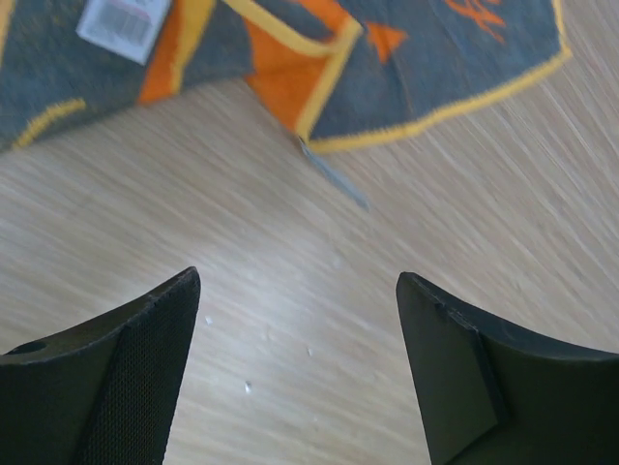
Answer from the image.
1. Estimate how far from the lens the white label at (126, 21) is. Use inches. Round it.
roughly 7 in
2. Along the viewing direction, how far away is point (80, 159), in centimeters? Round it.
roughly 21 cm
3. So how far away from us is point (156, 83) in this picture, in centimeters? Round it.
roughly 20 cm
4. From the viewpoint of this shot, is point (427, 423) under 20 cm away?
yes
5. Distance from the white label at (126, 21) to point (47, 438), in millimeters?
roughly 181 mm
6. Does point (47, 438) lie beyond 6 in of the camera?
no
